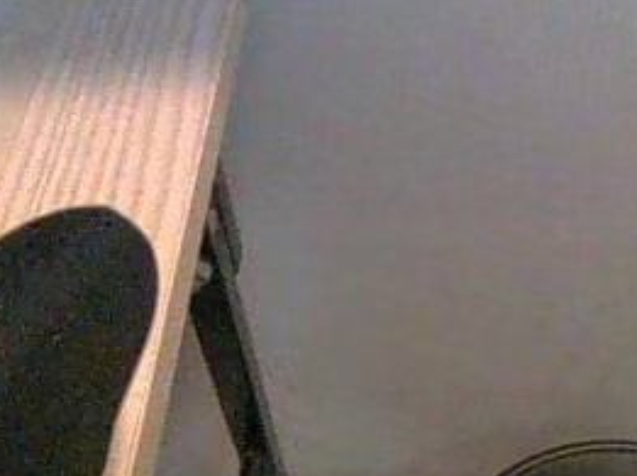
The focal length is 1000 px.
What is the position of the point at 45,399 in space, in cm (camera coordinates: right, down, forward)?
(-2.0, 1.2, 7.7)

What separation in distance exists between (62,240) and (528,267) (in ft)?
1.489

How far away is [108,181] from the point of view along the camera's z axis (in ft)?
0.747

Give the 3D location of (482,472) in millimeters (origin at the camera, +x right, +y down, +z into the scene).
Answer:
(119, 169, 723)

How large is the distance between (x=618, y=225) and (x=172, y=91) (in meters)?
0.312

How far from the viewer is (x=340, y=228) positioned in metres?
0.508

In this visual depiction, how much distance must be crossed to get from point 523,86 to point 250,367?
0.194 meters

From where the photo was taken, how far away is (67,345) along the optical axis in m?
0.081

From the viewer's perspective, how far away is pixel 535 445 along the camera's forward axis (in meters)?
0.686

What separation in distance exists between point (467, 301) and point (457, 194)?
0.308 feet

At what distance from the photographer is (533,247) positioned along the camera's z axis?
511 mm

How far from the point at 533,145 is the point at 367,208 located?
3.54 inches

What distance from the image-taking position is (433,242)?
0.513 m

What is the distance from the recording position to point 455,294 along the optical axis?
54.9cm

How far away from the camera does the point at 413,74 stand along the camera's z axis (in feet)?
1.380

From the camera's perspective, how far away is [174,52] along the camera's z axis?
252 millimetres

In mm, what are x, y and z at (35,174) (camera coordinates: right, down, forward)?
(-64, -15, 229)
